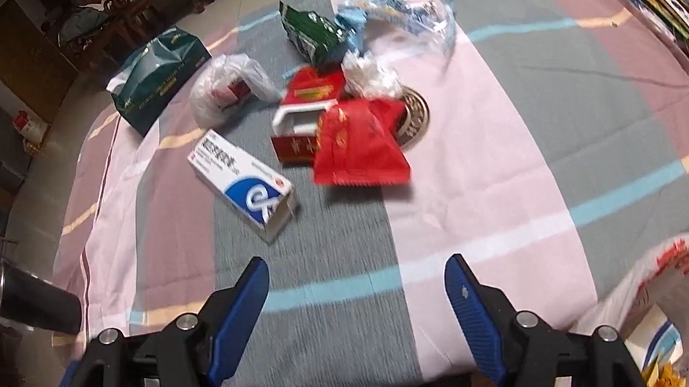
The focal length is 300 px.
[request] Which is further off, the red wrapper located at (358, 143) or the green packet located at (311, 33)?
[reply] the green packet
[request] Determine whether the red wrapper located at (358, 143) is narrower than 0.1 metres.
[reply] yes
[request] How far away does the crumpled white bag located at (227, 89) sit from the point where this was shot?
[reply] about 27.7 centimetres
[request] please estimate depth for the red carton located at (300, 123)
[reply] about 24.4 centimetres
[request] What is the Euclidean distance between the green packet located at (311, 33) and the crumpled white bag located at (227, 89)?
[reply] about 10.3 centimetres
